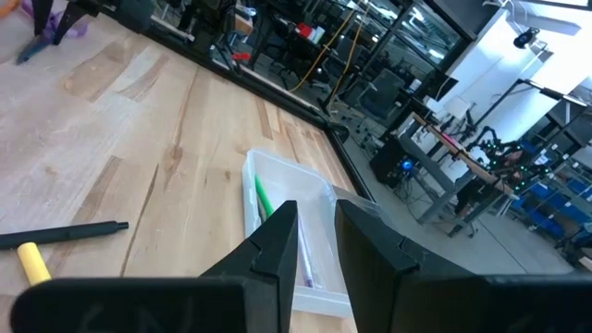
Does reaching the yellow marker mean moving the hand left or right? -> Left
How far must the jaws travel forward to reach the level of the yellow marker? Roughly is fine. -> 57mm
